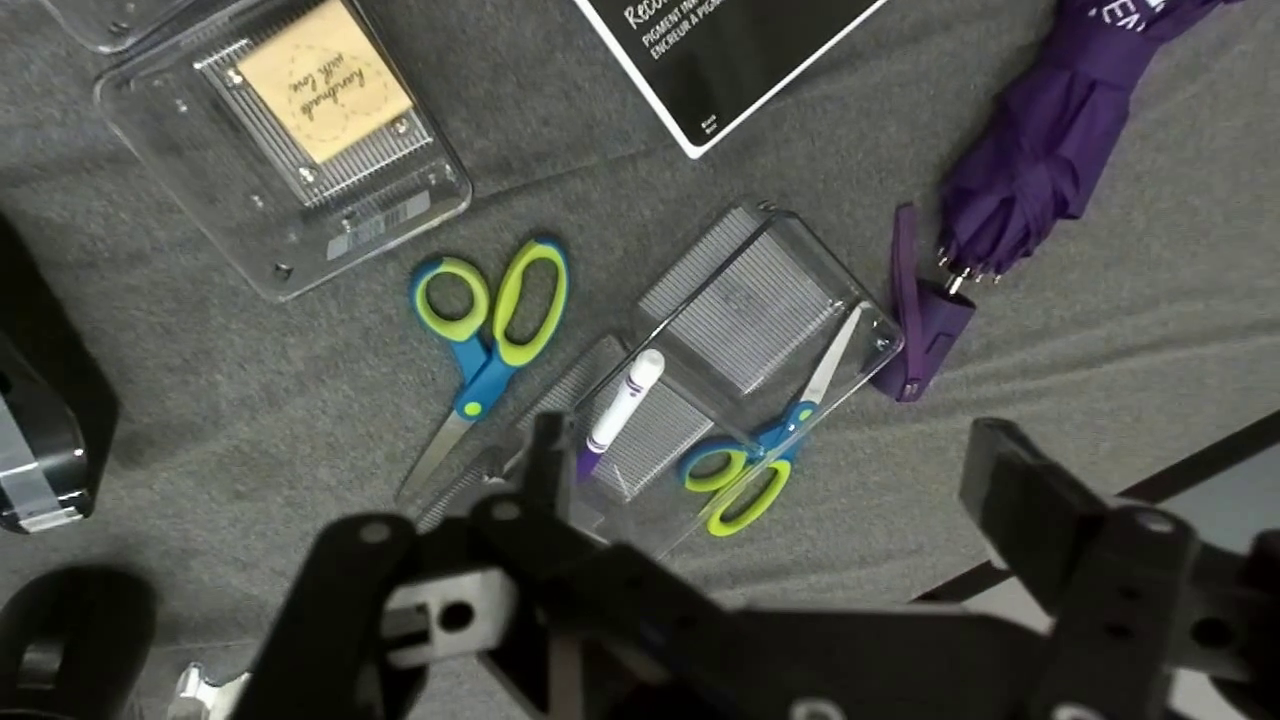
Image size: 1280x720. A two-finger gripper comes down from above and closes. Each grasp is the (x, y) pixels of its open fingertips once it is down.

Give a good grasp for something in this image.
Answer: [[571, 379], [656, 400]]

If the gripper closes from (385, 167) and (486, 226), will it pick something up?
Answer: Yes

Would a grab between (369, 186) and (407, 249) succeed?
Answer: Yes

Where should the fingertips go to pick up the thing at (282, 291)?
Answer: [[294, 196], [417, 266]]

